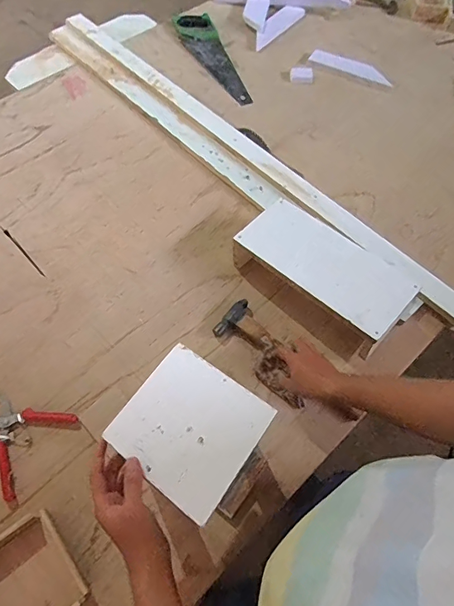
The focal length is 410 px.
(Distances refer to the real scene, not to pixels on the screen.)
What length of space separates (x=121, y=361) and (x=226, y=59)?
0.956 meters

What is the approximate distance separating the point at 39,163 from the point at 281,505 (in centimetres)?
92.7

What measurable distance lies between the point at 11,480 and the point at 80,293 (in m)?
0.355

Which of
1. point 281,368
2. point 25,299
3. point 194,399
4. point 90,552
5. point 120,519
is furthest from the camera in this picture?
point 25,299

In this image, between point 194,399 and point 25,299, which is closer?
point 194,399

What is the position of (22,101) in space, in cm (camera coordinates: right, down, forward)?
(-55.5, -54.4, 112.1)

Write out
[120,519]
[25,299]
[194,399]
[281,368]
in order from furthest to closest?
[25,299] > [281,368] > [194,399] > [120,519]

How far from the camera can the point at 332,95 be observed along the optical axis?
1.097 meters

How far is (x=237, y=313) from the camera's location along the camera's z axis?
31.51 inches

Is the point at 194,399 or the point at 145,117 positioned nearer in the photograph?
the point at 194,399

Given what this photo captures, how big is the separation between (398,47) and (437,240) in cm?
69.7

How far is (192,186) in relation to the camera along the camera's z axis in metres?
0.981

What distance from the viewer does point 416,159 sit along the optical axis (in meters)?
0.985

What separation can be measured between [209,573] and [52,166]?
923 mm

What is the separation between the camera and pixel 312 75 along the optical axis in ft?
3.827

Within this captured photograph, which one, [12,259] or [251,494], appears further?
[12,259]

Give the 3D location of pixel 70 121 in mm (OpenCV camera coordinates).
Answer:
(-402, -465, 1065)

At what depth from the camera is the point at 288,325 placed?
842 mm

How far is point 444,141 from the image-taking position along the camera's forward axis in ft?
3.329

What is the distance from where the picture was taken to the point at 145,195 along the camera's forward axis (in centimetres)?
96.3

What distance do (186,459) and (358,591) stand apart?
22.9 cm

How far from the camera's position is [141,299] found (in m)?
0.840

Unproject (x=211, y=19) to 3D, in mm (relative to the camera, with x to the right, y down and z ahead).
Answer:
(-47, -869, 1272)
